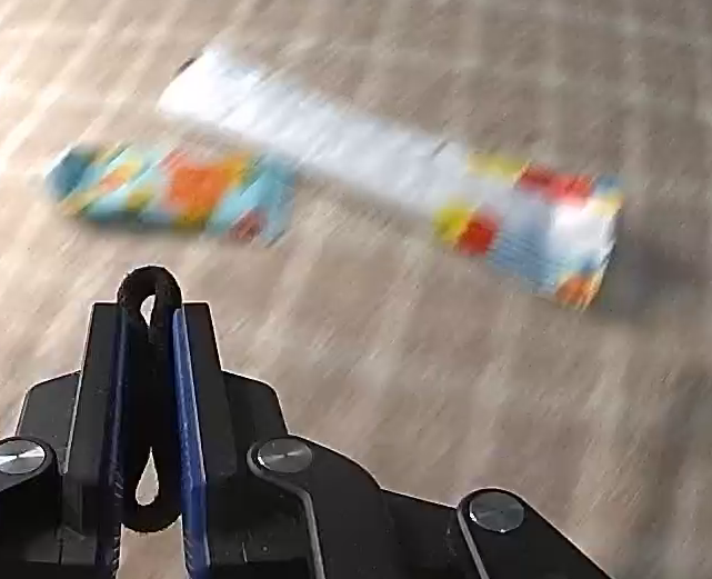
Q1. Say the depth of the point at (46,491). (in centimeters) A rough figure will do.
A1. That's 7cm.

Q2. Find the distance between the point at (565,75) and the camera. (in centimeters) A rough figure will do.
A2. That's 29cm.

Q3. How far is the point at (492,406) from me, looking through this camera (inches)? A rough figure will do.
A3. Estimated at 9in.

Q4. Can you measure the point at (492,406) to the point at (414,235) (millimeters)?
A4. About 72mm, straight-line.

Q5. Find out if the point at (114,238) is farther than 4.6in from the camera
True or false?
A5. true

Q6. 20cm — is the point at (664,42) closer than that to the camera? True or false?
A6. false

